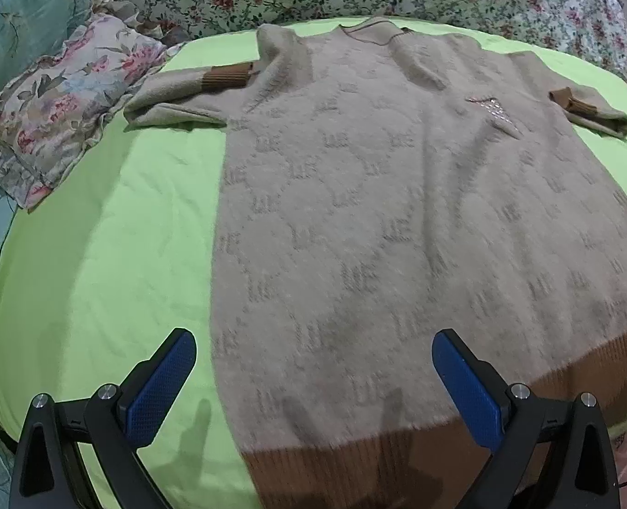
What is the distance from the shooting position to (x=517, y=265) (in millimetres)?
193

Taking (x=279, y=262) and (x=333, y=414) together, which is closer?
(x=333, y=414)

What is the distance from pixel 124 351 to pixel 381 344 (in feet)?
0.708

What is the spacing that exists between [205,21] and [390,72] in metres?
0.443

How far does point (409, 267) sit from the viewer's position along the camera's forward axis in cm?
21.0

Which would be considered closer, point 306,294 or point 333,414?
point 333,414

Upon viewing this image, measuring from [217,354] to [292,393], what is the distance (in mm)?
63

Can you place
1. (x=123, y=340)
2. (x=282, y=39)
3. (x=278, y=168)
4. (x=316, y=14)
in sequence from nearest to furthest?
(x=123, y=340) → (x=278, y=168) → (x=282, y=39) → (x=316, y=14)

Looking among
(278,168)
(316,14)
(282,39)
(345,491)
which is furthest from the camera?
(316,14)

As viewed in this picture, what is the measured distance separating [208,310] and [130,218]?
164mm

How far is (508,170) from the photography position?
246 millimetres

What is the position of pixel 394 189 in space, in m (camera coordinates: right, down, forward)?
(0.074, -0.060, 0.251)

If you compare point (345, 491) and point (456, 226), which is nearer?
point (345, 491)

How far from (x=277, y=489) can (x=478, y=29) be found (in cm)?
86.9

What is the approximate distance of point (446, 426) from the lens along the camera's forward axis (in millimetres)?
146

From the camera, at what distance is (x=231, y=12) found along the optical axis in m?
0.429

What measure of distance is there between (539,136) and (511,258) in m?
0.227

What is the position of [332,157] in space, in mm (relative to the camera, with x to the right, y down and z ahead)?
(19, -99, 279)

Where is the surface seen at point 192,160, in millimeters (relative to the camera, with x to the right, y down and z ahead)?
(-145, -111, 305)

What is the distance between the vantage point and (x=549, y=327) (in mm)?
163

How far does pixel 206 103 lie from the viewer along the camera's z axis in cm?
36.2

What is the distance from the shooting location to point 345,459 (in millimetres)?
147

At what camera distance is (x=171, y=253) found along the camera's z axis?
0.245 metres
